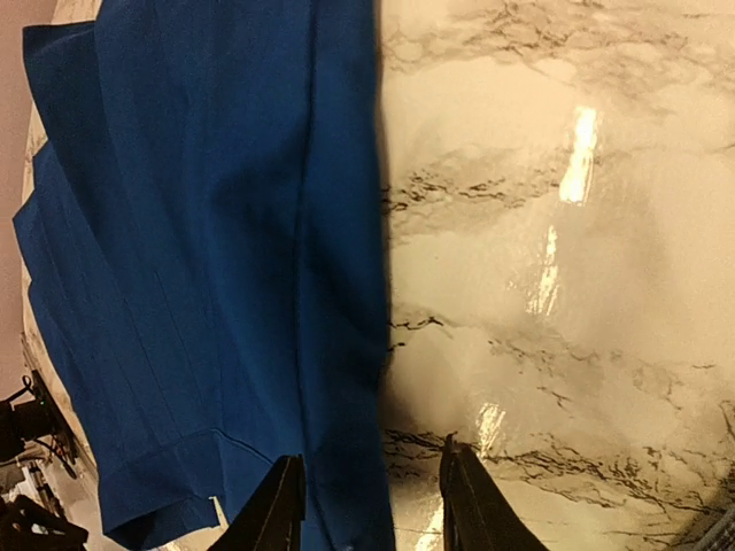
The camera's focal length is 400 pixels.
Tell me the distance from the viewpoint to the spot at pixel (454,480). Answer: 8.6 cm
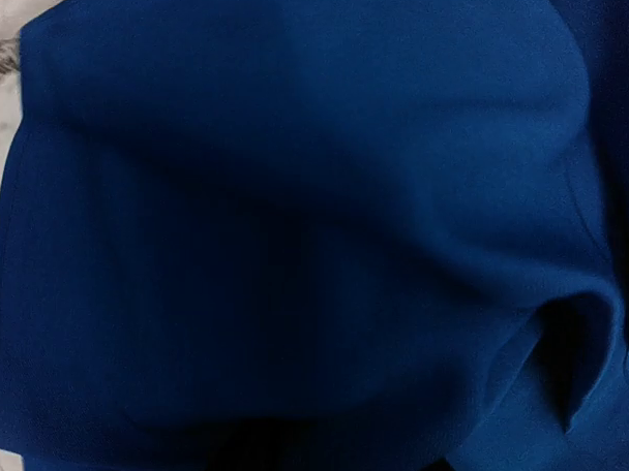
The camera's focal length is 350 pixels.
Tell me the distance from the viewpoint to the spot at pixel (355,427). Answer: 7.4 cm
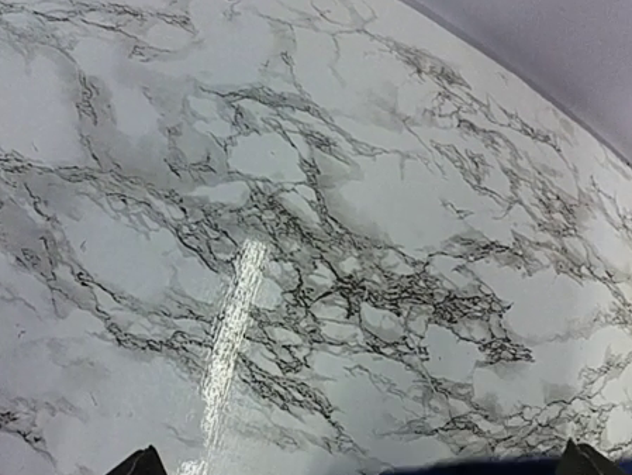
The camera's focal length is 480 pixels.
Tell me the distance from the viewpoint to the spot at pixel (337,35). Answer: 40.3 cm
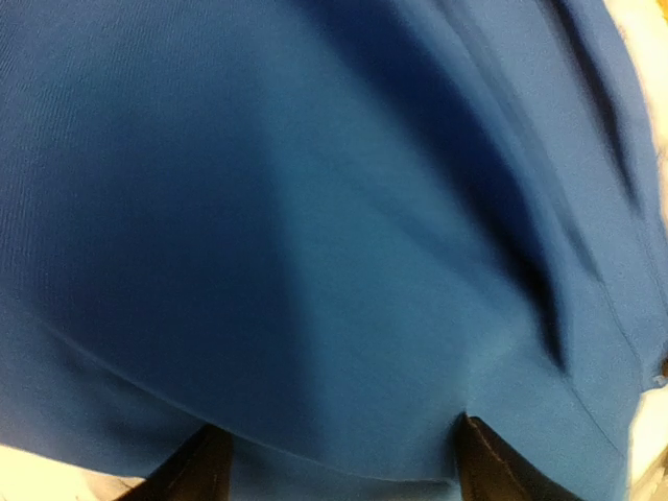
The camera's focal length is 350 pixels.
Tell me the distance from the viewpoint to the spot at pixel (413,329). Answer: 9.6 cm
